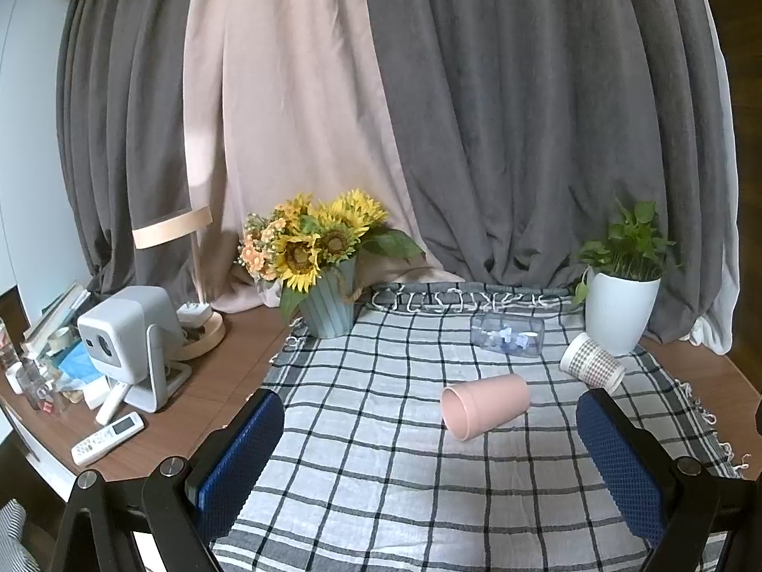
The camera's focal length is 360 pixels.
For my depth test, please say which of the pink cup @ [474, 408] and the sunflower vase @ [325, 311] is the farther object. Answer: the sunflower vase
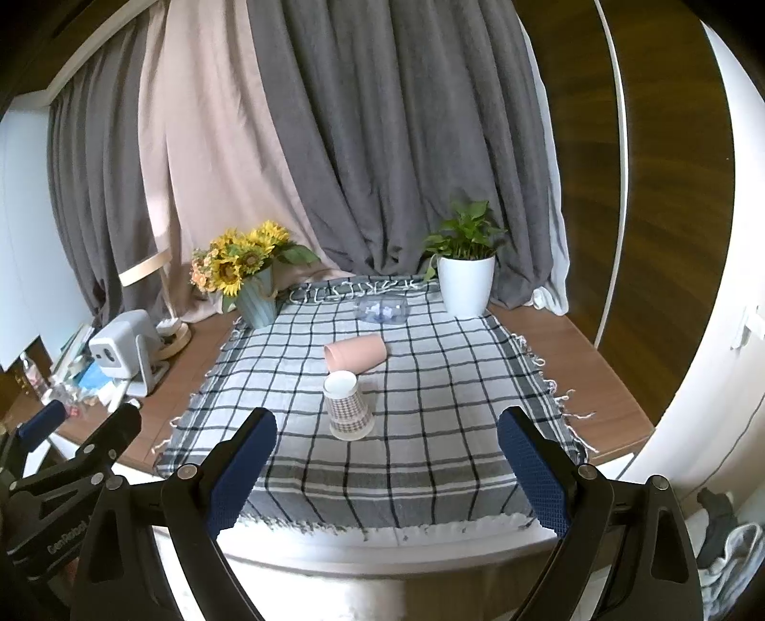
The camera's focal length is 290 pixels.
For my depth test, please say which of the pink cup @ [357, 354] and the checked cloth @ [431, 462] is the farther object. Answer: the pink cup
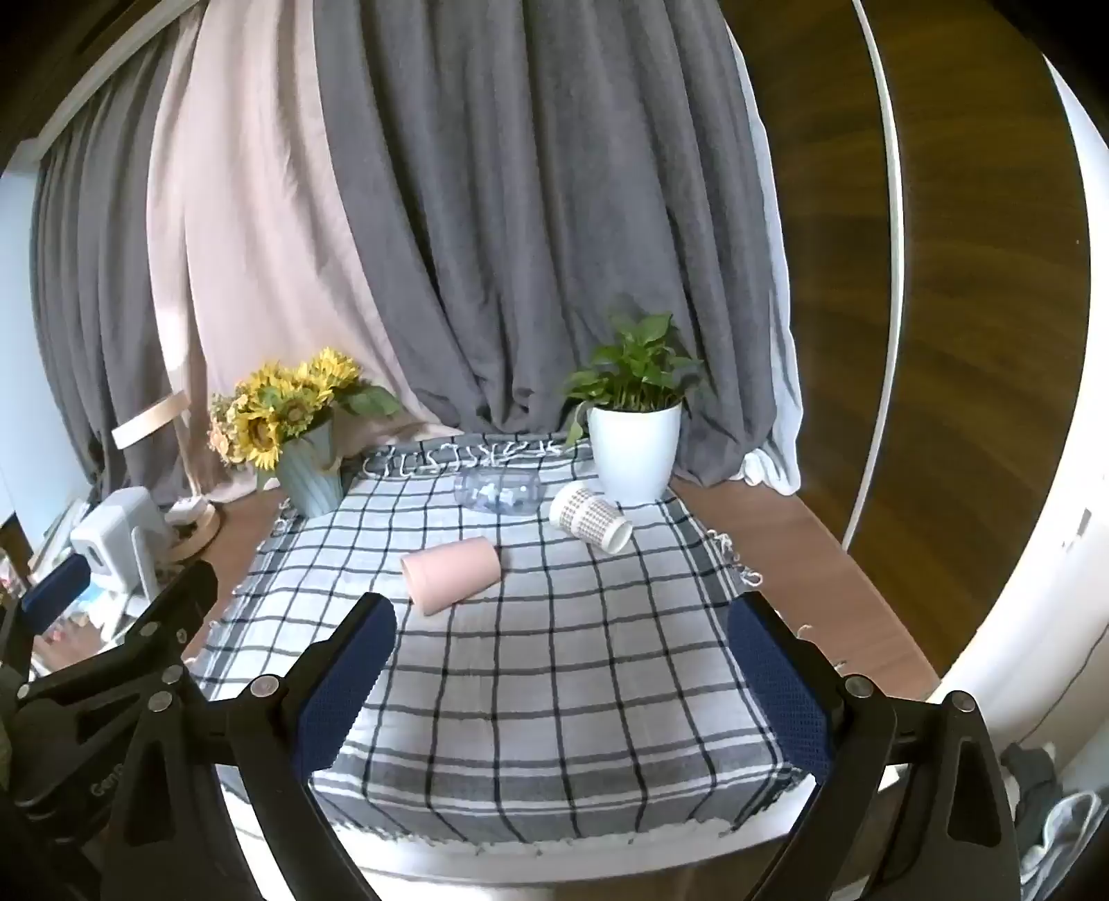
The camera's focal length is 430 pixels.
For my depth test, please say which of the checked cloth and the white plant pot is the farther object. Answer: the white plant pot
